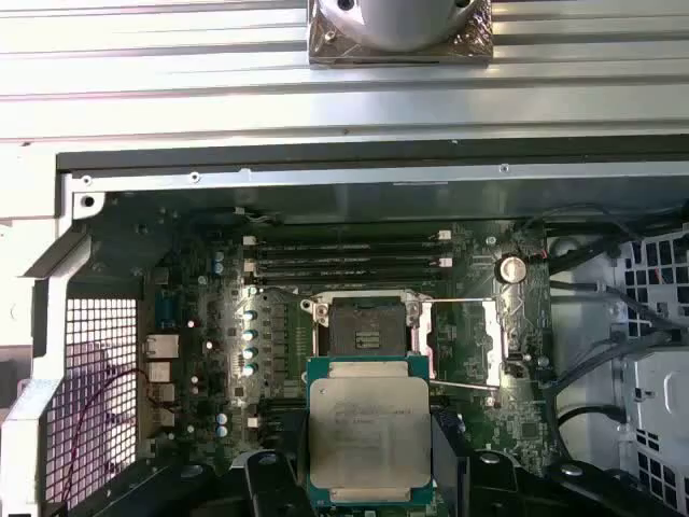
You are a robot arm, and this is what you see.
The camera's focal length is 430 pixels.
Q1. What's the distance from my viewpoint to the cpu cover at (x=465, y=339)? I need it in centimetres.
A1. About 33cm

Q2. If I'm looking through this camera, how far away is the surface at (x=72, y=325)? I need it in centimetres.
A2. About 23cm

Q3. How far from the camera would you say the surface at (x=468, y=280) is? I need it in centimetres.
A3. About 33cm

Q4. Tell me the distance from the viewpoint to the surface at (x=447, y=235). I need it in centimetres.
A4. About 32cm

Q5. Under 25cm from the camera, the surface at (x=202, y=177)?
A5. Yep

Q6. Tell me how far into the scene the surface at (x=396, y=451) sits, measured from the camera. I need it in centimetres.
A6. About 15cm

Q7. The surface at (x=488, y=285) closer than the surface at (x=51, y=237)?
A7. Nope

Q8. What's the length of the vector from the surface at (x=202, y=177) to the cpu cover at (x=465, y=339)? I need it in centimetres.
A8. About 23cm

